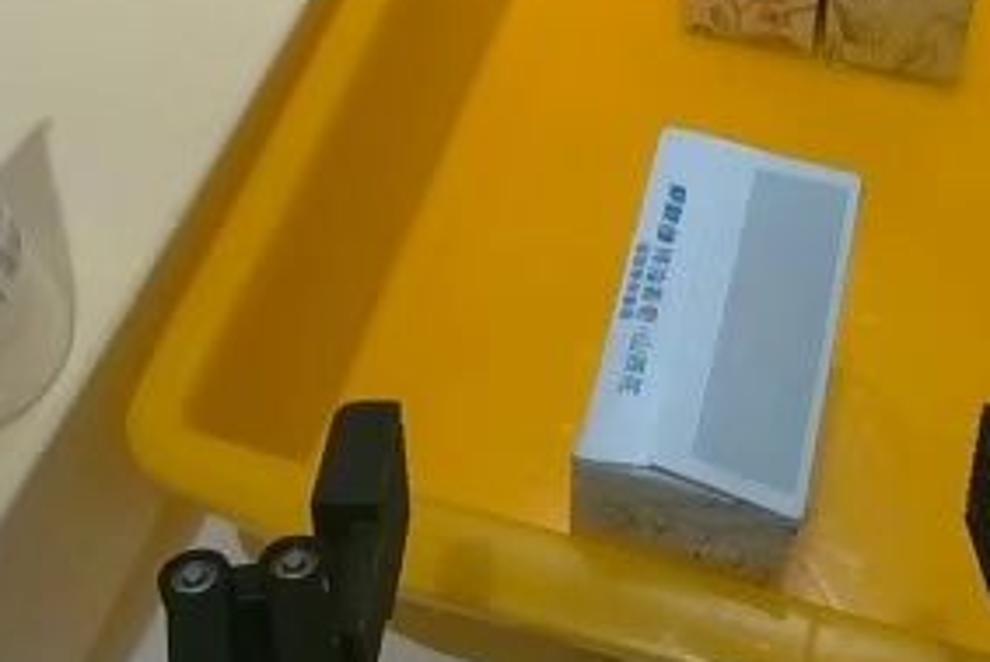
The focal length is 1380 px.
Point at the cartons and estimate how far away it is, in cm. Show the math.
Position in the image: (715, 309)
Opposite edges: (673, 549), (778, 156)
Apparent size = √((778 - 673)² + (549 - 156)²) = 407 px
True size ≈ 6.5 cm
Depth = focal length × true size / apparent size = 1380 × 6.5 / 407 = 22.0 cm
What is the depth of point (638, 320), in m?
0.21
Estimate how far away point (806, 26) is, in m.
0.35
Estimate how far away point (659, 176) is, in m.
0.23
